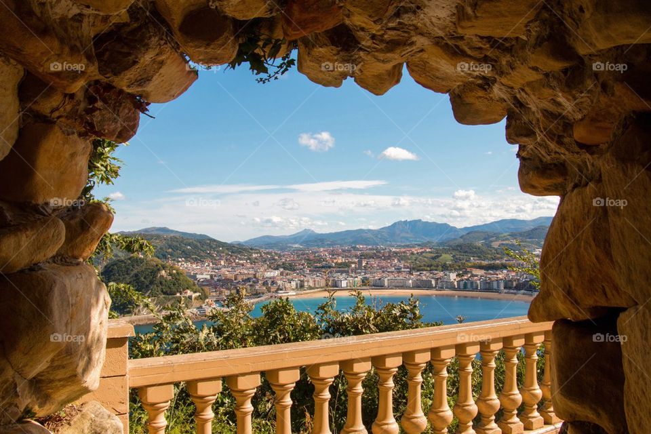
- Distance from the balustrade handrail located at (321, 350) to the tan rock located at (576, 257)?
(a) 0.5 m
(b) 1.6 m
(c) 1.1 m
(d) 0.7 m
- b
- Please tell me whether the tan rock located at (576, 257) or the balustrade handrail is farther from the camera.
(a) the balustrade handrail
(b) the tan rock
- a
